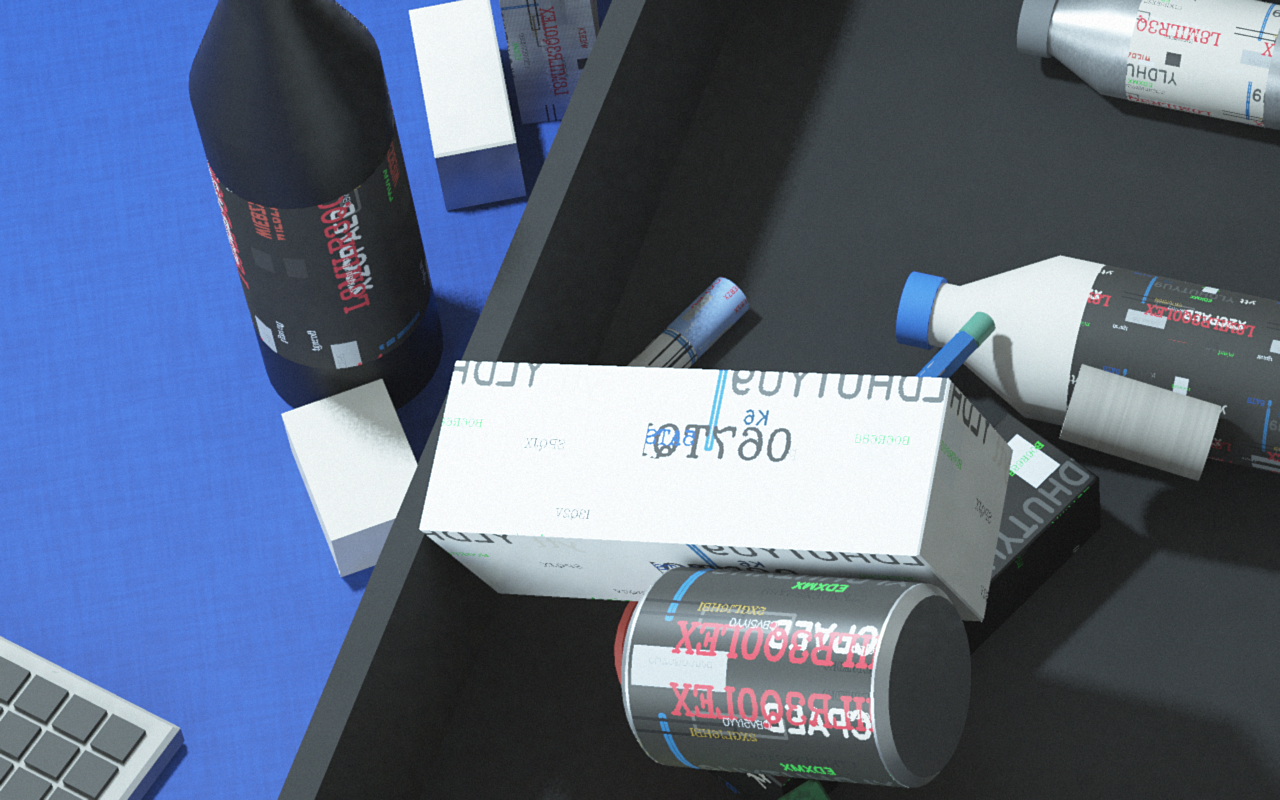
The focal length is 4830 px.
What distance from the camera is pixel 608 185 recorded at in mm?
1974

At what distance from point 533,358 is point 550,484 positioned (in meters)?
0.124

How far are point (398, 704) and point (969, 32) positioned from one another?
1.434 ft

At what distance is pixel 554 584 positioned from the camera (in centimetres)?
185.8

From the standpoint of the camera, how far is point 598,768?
190.2cm

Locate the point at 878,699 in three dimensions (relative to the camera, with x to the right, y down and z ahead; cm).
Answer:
(8.5, 10.6, 171.4)

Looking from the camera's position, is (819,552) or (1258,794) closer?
(819,552)

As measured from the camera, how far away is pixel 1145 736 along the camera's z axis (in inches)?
74.29

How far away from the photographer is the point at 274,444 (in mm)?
2008

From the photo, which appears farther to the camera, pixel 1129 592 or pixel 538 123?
pixel 538 123

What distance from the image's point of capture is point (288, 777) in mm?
1777

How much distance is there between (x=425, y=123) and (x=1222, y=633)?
429 mm

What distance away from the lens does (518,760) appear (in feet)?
6.259

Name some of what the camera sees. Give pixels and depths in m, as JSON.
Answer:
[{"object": "battery", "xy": [695, 328], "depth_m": 1.996}, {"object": "can", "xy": [797, 675], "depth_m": 1.729}]

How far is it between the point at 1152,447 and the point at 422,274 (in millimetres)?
310

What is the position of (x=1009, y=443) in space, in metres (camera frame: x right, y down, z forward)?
(0.147, 0.017, 1.924)

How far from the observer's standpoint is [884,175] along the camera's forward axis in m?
2.053

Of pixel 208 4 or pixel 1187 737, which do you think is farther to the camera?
pixel 208 4
